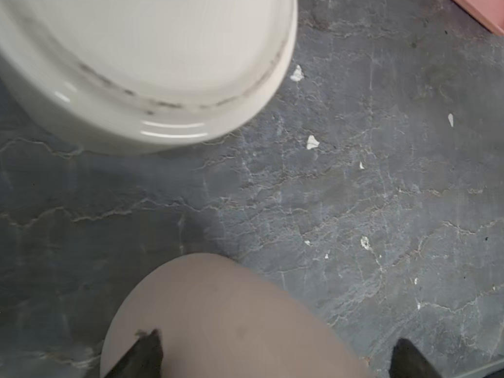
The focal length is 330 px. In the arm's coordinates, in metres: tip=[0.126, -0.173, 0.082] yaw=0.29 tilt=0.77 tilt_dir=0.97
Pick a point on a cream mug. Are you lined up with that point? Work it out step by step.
Cream mug: at (126, 4)
Spot straight below the gripper: (173, 277)
Gap right in the picture ≈ -0.039 m
Gap up in the picture ≈ 0.084 m
Picture right, in the arm's axes = (cos(yaw), sin(yaw)) = (cos(0.29), sin(0.29)) = (0.958, 0.286)
Picture up, in the arm's axes = (-sin(yaw), cos(yaw)) = (-0.286, 0.958)
Move = gap right · picture right + gap up · picture up = -0.039 · (0.958, 0.286) + 0.084 · (-0.286, 0.958) = (-0.061, 0.069) m
Goal = tip + move = (0.126, -0.173) + (-0.061, 0.069) = (0.065, -0.104) m
Distance to move = √((-0.061)² + 0.069²) = 0.092 m
Lined up (within 0.02 m)? 0.092 ≥ 0.02, so no
